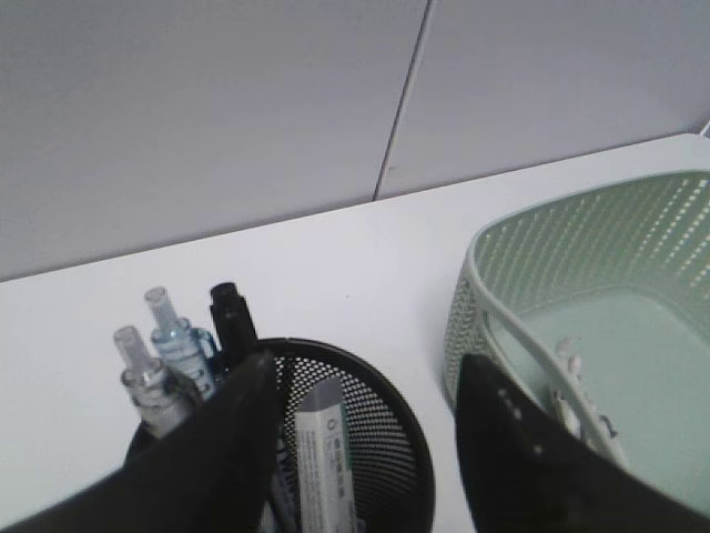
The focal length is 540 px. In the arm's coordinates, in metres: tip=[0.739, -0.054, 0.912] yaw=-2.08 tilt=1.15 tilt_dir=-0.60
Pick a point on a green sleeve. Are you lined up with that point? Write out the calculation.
Green sleeve: pixel (327, 455)
Spot straight below the gripper: (322, 489)
Offset right in the image: about 0.000 m
Offset up in the image: about 0.009 m
Image right, in the arm's axes = (cos(yaw), sin(yaw)) = (cos(-2.08), sin(-2.08)) = (-0.487, -0.873)
Image up, in the arm's axes = (-sin(yaw), cos(yaw)) = (0.873, -0.487)
Move = offset right * image right + offset up * image up = 0.000 * (-0.487, -0.873) + 0.009 * (0.873, -0.487) = (0.008, -0.004) m
Goal = tip + move = (0.739, -0.054) + (0.008, -0.004) = (0.747, -0.058) m
Length of the move = sqrt(0.008^2 + (-0.004)^2) = 0.009 m
Lined up (within 0.02 m)? 0.009 < 0.02, so yes
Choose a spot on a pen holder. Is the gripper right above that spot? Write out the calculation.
Pen holder: pixel (377, 444)
Spot straight below the gripper: (322, 489)
Offset right in the image: about 0.016 m
Offset up in the image: about 0.014 m
Image right, in the arm's axes = (cos(yaw), sin(yaw)) = (cos(-2.08), sin(-2.08)) = (-0.487, -0.873)
Image up, in the arm's axes = (-sin(yaw), cos(yaw)) = (0.873, -0.487)
Move = offset right * image right + offset up * image up = 0.016 * (-0.487, -0.873) + 0.014 * (0.873, -0.487) = (0.004, -0.021) m
Goal = tip + move = (0.739, -0.054) + (0.004, -0.021) = (0.743, -0.075) m
Length of the move = sqrt(0.004^2 + (-0.021)^2) = 0.021 m
Lined up (within 0.02 m)? 0.021 >= 0.02, so no
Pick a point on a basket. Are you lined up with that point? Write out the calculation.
Basket: pixel (554, 268)
Spot straight below the gripper: (322, 489)
Offset right in the image: about 0.132 m
Offset up in the image: about 0.148 m
Image right, in the arm's axes = (cos(yaw), sin(yaw)) = (cos(-2.08), sin(-2.08)) = (-0.487, -0.873)
Image up, in the arm's axes = (-sin(yaw), cos(yaw)) = (0.873, -0.487)
Move = offset right * image right + offset up * image up = 0.132 * (-0.487, -0.873) + 0.148 * (0.873, -0.487) = (0.065, -0.187) m
Goal = tip + move = (0.739, -0.054) + (0.065, -0.187) = (0.804, -0.241) m
Length of the move = sqrt(0.065^2 + (-0.187)^2) = 0.198 m
Lined up (within 0.02 m)? 0.198 >= 0.02, so no
